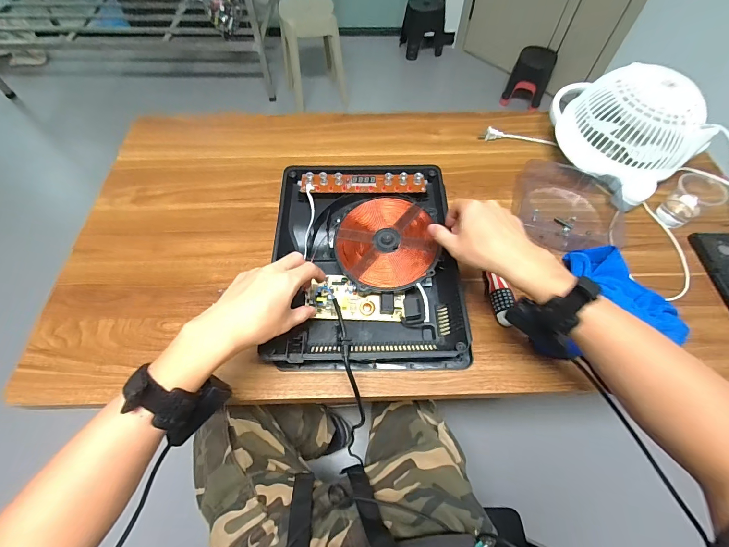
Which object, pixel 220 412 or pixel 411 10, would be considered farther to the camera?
pixel 411 10

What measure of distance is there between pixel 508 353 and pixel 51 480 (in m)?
0.508

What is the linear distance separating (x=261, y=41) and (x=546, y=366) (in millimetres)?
2037

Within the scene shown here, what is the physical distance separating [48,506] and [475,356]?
0.461 m

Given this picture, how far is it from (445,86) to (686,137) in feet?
6.920

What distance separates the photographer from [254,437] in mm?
628

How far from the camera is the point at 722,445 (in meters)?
0.267

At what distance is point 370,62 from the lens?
250.3 centimetres

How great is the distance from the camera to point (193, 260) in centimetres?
57.0

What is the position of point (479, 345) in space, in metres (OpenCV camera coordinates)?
(0.166, 0.104, 0.498)

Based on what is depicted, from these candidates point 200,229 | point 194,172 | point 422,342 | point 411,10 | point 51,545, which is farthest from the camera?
point 411,10

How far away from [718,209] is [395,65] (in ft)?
7.800

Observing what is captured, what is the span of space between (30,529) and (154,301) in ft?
1.093

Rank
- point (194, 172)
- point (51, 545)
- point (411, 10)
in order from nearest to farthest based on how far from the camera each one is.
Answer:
point (51, 545) < point (194, 172) < point (411, 10)

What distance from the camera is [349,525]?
523 mm

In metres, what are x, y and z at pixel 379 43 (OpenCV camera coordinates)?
(0.107, -1.622, 2.437)

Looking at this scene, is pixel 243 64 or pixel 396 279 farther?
pixel 243 64

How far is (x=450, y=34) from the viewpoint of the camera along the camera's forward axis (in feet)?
7.788

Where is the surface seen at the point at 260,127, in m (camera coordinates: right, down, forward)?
(-0.226, -0.317, 0.749)

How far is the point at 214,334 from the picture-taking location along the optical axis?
336 mm

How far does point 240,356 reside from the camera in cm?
48.7

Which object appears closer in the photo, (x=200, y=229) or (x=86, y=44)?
(x=200, y=229)

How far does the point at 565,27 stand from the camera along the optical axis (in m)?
1.980
